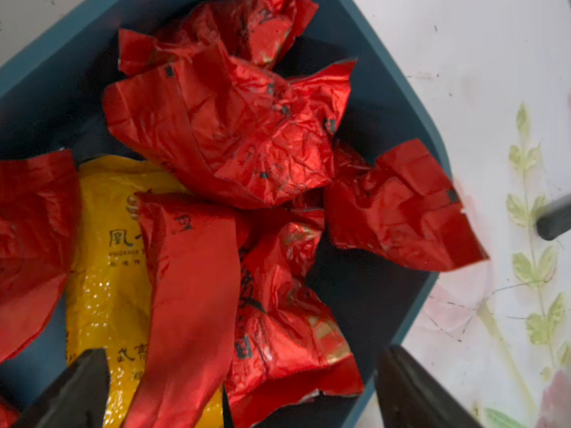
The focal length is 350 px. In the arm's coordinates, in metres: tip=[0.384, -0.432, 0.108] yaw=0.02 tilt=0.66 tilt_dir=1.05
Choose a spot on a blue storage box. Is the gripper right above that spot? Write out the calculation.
Blue storage box: at (35, 110)
Spot straight below the gripper: (218, 338)
Error right in the image: about -0.058 m
Error up in the image: about 0.070 m
Image right, in the arm's axes = (cos(yaw), sin(yaw)) = (cos(0.02), sin(0.02)) = (1.000, 0.020)
Image up, in the arm's axes = (-sin(yaw), cos(yaw)) = (-0.020, 1.000)
Move = error right * image right + error up * image up = -0.058 * (1.000, 0.020) + 0.070 * (-0.020, 1.000) = (-0.059, 0.069) m
Target = tip + move = (0.384, -0.432) + (-0.059, 0.069) = (0.325, -0.363) m
Distance to move = sqrt((-0.059)^2 + 0.069^2) = 0.091 m
Lined up (within 0.02 m)? 0.091 >= 0.02, so no
